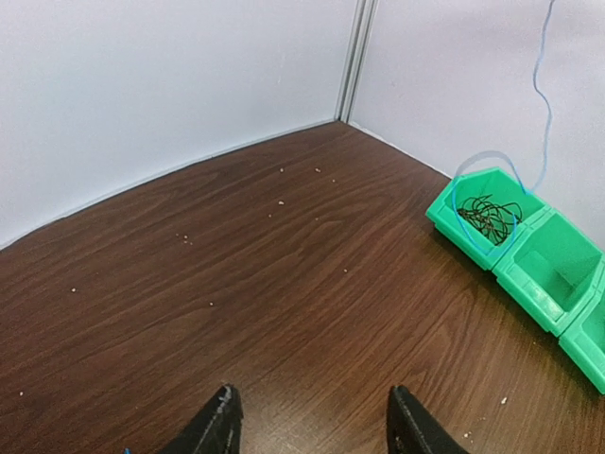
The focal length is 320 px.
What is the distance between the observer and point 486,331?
0.311 meters

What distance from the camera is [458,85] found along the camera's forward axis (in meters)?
0.532

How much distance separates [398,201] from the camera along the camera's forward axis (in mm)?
475

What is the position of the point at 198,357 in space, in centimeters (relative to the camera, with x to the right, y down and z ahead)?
(-9.6, 10.4, 24.8)

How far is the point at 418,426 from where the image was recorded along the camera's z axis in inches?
2.62

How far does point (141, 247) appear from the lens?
0.329 metres

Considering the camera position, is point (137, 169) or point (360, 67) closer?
point (137, 169)

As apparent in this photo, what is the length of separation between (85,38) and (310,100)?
46.5cm

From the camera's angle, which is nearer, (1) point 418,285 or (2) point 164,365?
(2) point 164,365

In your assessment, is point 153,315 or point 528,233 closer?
point 153,315

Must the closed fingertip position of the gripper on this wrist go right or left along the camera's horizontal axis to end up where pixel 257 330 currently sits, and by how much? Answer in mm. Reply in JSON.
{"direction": "left", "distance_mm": 50}

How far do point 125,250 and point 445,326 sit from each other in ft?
1.197

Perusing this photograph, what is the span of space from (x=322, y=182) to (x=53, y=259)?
1.279 feet

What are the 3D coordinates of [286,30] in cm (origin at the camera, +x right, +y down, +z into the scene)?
(-4.2, -36.5, 48.4)

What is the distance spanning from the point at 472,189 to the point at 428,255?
5.57 inches

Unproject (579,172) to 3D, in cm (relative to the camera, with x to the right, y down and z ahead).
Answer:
(49.0, -11.7, 43.1)

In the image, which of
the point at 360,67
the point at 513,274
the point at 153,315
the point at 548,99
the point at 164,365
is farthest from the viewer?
the point at 360,67

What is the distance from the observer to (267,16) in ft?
1.434

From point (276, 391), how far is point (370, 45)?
2.258 feet

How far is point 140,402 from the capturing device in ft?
0.680

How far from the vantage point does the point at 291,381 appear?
0.812ft

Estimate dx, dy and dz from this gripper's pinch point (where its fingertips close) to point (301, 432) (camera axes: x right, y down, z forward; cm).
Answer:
(-0.9, 9.9, 12.2)

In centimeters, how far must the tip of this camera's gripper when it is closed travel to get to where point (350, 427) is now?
16.6

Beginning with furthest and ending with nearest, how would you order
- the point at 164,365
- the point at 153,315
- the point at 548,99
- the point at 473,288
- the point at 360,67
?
the point at 360,67 → the point at 548,99 → the point at 473,288 → the point at 153,315 → the point at 164,365

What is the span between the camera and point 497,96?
0.486 m

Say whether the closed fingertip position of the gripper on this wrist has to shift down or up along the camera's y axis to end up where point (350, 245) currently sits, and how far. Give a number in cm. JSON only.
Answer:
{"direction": "up", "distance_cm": 4.2}

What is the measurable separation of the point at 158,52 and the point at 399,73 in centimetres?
48.4
